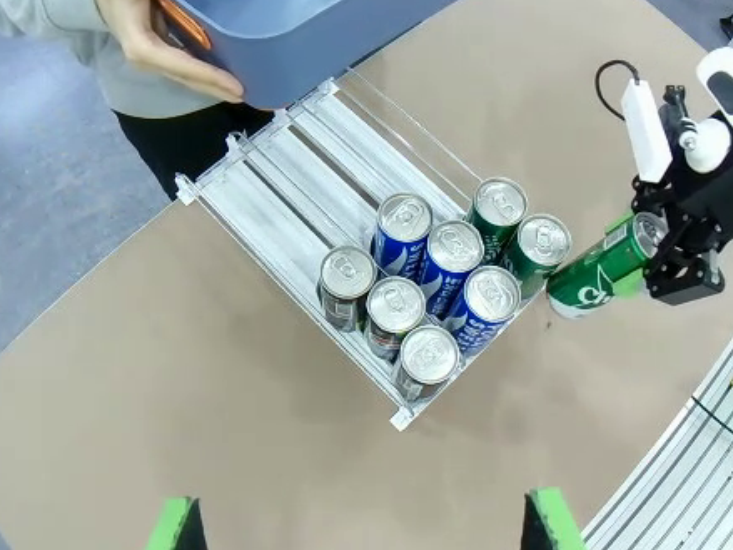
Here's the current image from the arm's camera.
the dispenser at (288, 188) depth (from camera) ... 0.700 m
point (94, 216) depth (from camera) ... 1.672 m
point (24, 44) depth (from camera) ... 1.918 m
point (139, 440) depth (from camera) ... 0.598 m
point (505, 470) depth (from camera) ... 0.601 m
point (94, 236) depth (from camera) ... 1.651 m
